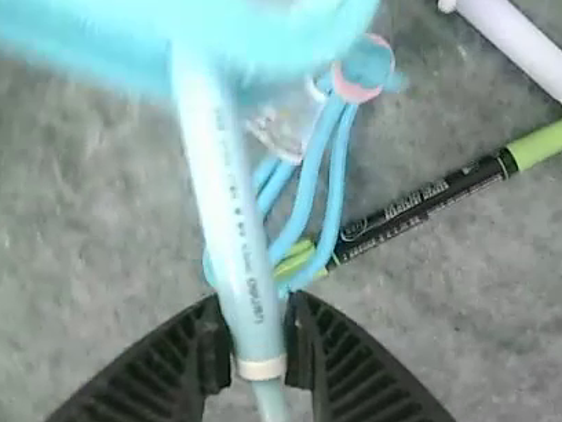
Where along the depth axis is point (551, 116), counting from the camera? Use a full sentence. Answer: Measured from the camera, point (551, 116) is 21 cm away.
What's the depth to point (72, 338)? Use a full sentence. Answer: The range from the camera to point (72, 338) is 25 cm.
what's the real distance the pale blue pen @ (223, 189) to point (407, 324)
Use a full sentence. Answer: A string stretched from the pale blue pen @ (223, 189) to point (407, 324) would measure 14 cm.
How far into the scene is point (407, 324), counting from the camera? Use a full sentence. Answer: Point (407, 324) sits 24 cm from the camera.
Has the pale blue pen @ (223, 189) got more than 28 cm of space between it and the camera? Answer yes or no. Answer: No.
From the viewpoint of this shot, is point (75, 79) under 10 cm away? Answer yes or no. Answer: No.
